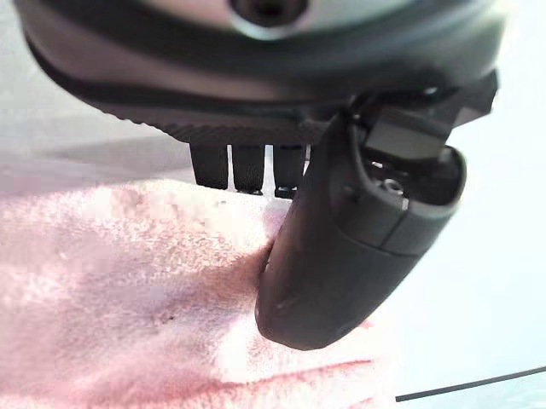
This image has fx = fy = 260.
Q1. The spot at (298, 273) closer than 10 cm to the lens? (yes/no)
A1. yes

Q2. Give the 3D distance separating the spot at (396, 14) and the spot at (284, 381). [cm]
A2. about 12.4 cm

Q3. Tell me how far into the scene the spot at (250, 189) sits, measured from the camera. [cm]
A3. about 12.6 cm

